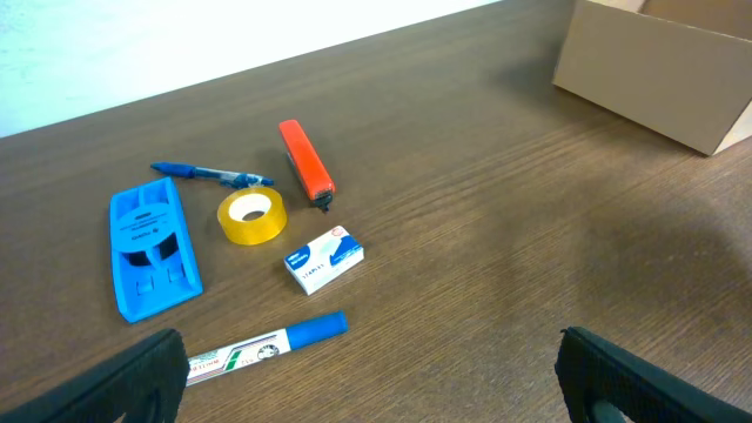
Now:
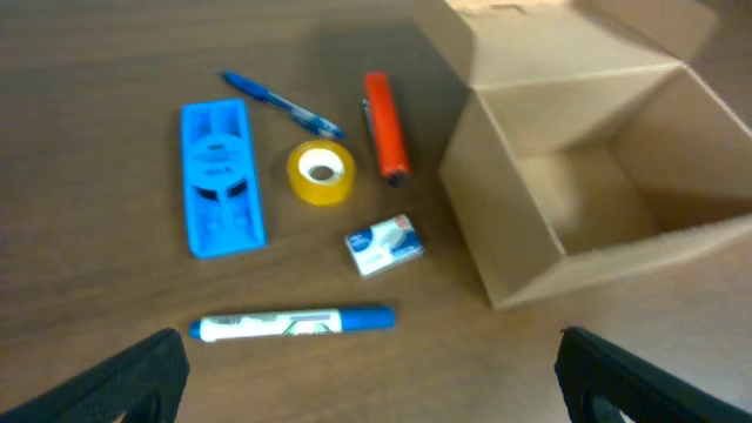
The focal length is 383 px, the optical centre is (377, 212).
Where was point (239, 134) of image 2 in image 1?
[166, 201]
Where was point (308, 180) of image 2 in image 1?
[239, 222]
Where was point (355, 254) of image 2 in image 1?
[295, 272]
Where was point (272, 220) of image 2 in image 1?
[209, 270]
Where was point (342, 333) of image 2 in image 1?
[292, 351]
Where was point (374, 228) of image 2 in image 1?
[310, 244]
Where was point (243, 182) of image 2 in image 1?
[173, 238]
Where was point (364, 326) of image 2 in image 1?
[315, 337]
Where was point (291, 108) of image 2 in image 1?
[219, 175]
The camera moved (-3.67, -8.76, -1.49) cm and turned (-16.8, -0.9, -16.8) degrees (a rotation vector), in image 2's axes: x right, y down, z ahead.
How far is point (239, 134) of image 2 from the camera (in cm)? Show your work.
In image 1: (166, 201)
Lens distortion: small
With the camera's turn undone = (166, 201) rotated by (16.8, 0.9, 16.8) degrees = (188, 21)
Parallax in y = 21 - 134 = -113 px
Pixels from centre = 21 - 212 = -191 px
Depth = (focal length × move down - pixels from centre × move ahead) / parallax = (383 × (-8.76) - (-191) × (-1.49)) / (-113) = (-3355.08 - 284.59) / (-113) = -3639.67 / (-113) = 32.2 cm
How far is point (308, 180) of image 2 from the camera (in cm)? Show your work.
In image 1: (239, 222)
Lens distortion: small
With the camera's turn undone = (239, 222) rotated by (16.8, 0.9, 16.8) degrees = (259, 67)
Parallax in y = 67 - 180 = -113 px
Pixels from centre = 67 - 212 = -145 px
Depth = (focal length × move down - pixels from centre × move ahead) / parallax = (383 × (-8.76) - (-145) × (-1.49)) / (-113) = (-3355.08 - 216.05) / (-113) = -3571.13 / (-113) = 31.6 cm
